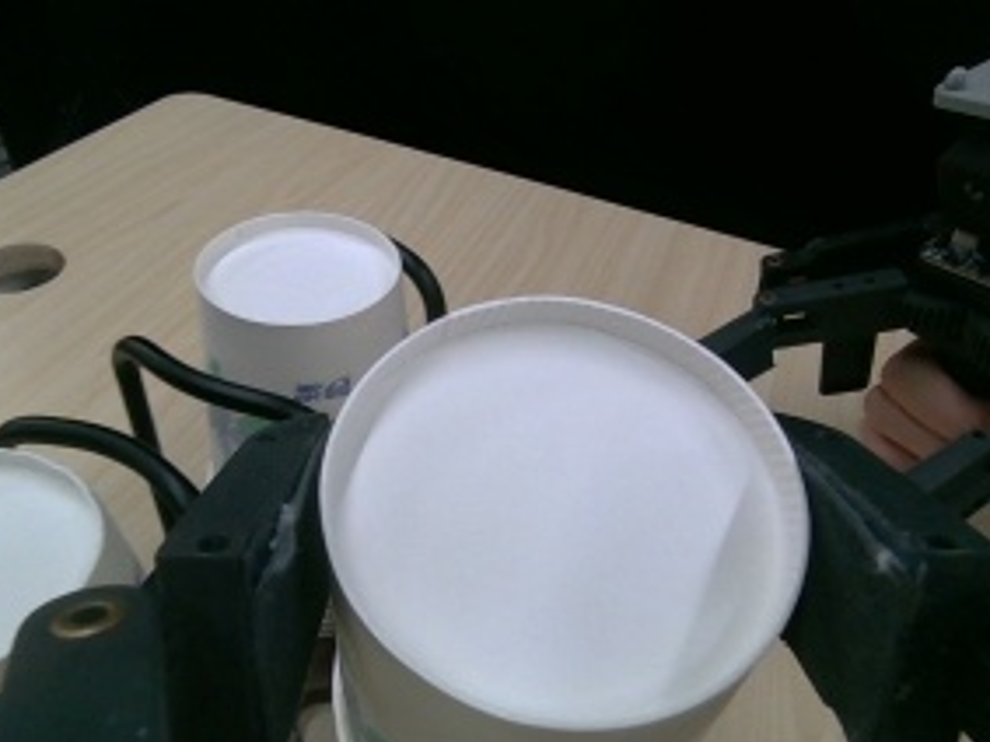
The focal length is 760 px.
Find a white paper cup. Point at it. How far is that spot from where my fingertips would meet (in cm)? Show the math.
Where the fingertips would meet: pixel (534, 470), depth ≈ 11.4 cm
White paper cup: pixel (564, 505), depth ≈ 8.3 cm
Forward = object depth - fingertip depth = 8.3 - 11.4 = -3.1 cm
Right of the fingertips ≈ 0.1 cm
Down from the fingertips ≈ 0.2 cm
Straight-line distance = √(forward² + right² + down²) = √((-3.1)² + 0.1² + 0.2²) = 3.1 cm
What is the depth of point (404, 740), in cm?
8.2
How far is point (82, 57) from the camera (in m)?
1.265
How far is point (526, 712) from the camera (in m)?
0.071
